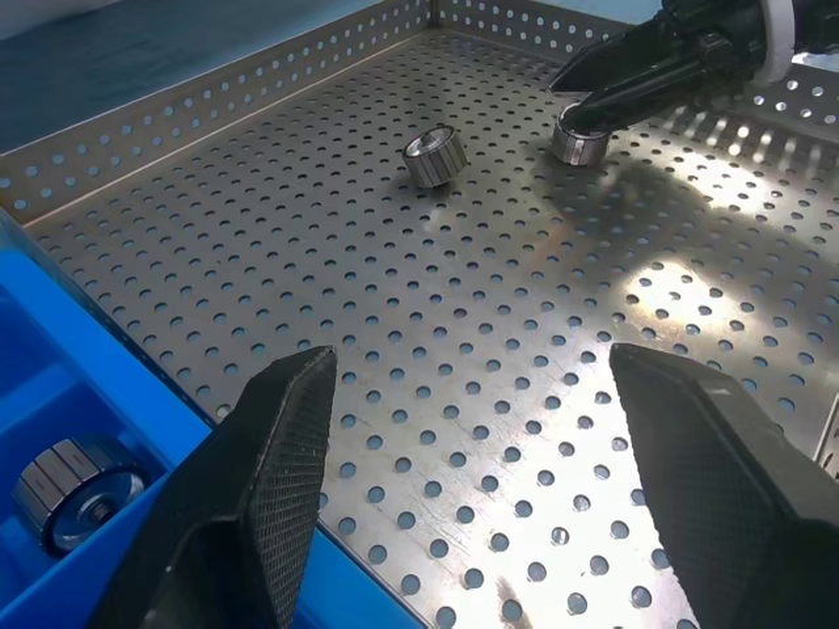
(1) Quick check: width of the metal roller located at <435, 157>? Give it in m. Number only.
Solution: 0.033
